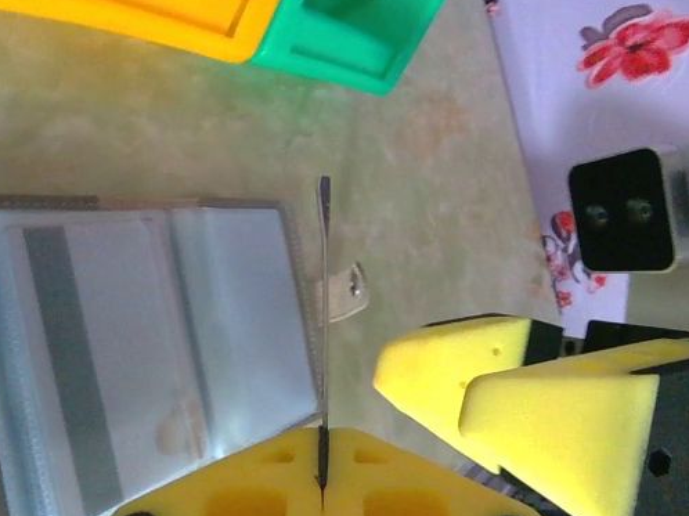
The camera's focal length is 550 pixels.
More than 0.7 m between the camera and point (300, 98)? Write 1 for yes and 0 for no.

0

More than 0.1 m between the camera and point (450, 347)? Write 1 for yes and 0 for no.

1

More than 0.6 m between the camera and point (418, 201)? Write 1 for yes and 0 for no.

0

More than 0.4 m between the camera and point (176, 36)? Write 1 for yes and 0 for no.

0

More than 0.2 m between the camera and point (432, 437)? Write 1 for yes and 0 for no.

1

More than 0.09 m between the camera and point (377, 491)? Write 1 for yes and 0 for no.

0

